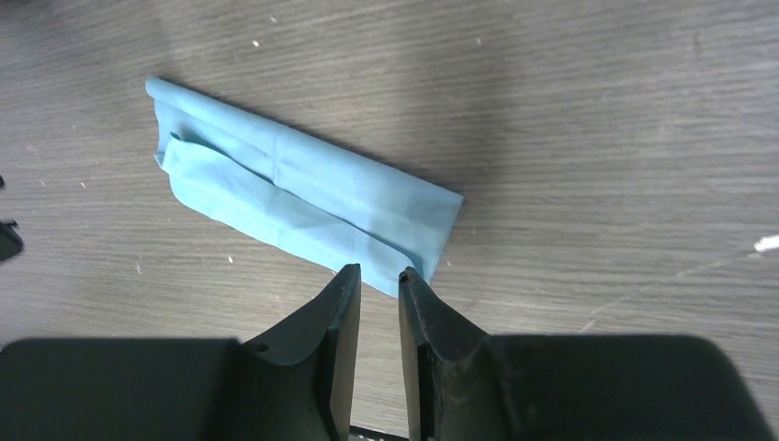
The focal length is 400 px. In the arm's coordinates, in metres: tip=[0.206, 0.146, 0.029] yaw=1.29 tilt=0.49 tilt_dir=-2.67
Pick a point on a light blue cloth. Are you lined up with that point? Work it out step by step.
Light blue cloth: at (304, 195)
Spot straight below the gripper: (392, 248)
Gap right in the picture ≈ -0.039 m
Gap up in the picture ≈ 0.018 m
Picture right, in the arm's axes = (cos(yaw), sin(yaw)) = (cos(1.29), sin(1.29)) = (0.277, 0.961)
Picture up, in the arm's axes = (-sin(yaw), cos(yaw)) = (-0.961, 0.277)
Move = gap right · picture right + gap up · picture up = -0.039 · (0.277, 0.961) + 0.018 · (-0.961, 0.277) = (-0.028, -0.032) m
Goal = tip + move = (0.206, 0.146) + (-0.028, -0.032) = (0.178, 0.114) m
Length of the move = √((-0.028)² + (-0.032)²) = 0.043 m
Lined up (within 0.02 m)? 0.043 ≥ 0.02, so no
